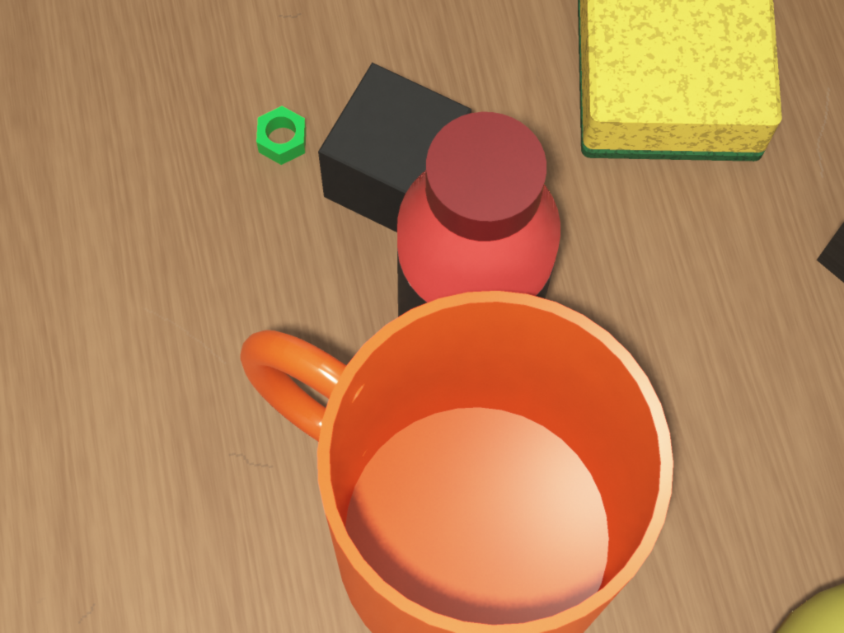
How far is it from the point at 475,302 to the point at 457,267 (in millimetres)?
12

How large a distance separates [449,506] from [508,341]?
0.250ft

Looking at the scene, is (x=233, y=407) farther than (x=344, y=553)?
Yes

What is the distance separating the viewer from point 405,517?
1.488 ft

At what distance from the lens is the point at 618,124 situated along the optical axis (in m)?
0.47

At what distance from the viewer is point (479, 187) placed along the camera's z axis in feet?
1.17

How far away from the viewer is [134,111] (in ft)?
1.66

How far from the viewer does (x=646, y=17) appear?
485mm

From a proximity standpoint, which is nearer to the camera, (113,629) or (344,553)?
(344,553)

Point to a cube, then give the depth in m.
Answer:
(382, 143), 0.461 m

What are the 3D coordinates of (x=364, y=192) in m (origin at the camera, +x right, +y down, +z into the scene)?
(-0.019, -0.040, 0.472)

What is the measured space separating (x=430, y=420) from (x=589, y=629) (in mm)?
82

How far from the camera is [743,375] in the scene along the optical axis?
0.47 meters

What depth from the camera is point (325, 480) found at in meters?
0.36

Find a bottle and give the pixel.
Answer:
(477, 214)

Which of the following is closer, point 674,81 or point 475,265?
point 475,265

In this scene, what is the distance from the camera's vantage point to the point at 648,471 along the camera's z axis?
14.86 inches

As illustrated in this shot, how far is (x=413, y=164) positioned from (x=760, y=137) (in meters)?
0.12

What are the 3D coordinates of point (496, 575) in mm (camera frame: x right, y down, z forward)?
(23, 80, 448)
